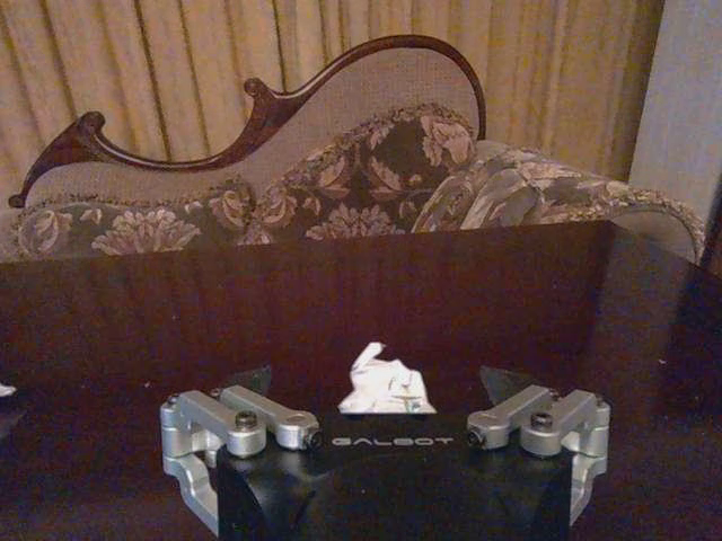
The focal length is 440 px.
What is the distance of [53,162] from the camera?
4.956 feet

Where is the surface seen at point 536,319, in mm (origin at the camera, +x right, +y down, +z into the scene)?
(133, 34, 323)

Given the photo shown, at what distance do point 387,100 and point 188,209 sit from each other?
740mm

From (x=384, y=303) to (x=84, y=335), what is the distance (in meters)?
0.229

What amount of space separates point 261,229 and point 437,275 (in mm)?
1062

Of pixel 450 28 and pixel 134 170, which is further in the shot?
pixel 450 28

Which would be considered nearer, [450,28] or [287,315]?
[287,315]

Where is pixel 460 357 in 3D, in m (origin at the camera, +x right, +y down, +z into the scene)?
(0.068, 0.055, 0.285)

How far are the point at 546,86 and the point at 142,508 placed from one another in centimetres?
237.5

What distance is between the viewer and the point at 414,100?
1.485 metres

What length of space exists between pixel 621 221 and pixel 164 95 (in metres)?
1.885

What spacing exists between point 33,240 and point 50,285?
112.8 cm

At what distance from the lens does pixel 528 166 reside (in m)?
1.192

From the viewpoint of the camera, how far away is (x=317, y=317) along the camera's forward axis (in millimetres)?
339

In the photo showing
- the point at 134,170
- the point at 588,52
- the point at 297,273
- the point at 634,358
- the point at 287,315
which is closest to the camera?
the point at 634,358

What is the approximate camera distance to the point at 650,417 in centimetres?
23.3

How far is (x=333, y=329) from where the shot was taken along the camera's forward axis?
0.323 metres

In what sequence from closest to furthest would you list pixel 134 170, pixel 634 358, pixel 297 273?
pixel 634 358
pixel 297 273
pixel 134 170

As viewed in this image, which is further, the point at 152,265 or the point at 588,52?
the point at 588,52

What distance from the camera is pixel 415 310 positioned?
342 millimetres

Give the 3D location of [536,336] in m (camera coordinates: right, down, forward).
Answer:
(0.124, 0.044, 0.303)

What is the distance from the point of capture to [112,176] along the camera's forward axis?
1.507m

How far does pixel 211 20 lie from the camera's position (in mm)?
1843
